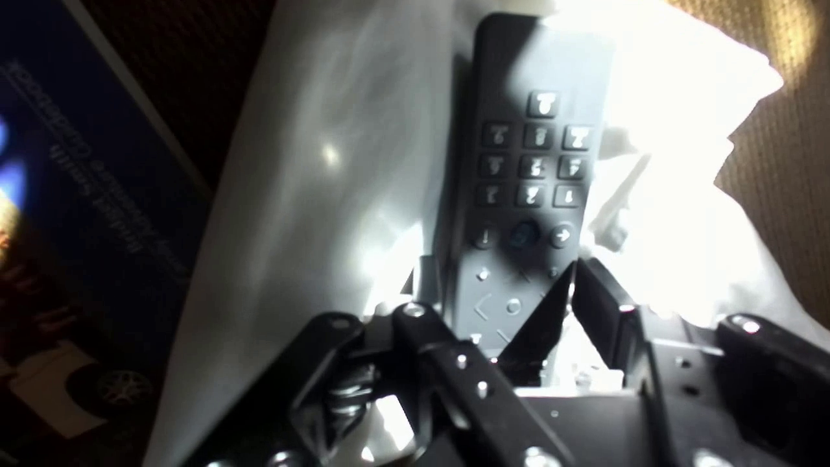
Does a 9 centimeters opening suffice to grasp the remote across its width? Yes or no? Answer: yes
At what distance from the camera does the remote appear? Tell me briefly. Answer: Looks like 14.1 centimeters.
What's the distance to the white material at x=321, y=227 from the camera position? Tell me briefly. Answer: I'd estimate 13.8 centimeters.
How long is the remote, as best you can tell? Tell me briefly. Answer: My estimate is 10.9 centimeters.
